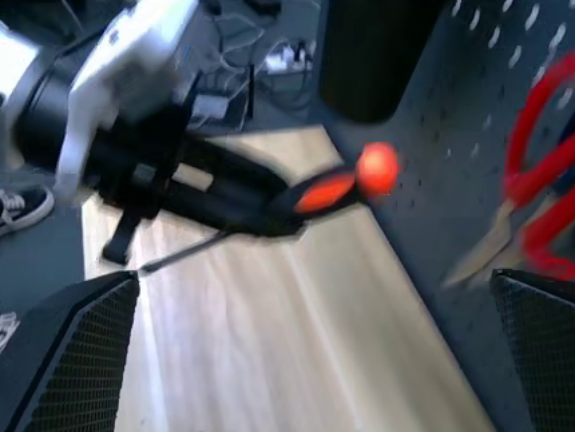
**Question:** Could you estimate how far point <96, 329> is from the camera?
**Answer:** Approximately 0.080 m

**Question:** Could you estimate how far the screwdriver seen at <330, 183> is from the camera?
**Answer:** Approximately 0.235 m

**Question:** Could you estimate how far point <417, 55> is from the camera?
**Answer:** Approximately 0.333 m

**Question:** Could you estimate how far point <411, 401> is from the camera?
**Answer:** Approximately 0.397 m

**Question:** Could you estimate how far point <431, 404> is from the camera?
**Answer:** Approximately 0.396 m

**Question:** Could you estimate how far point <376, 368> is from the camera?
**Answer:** Approximately 0.417 m

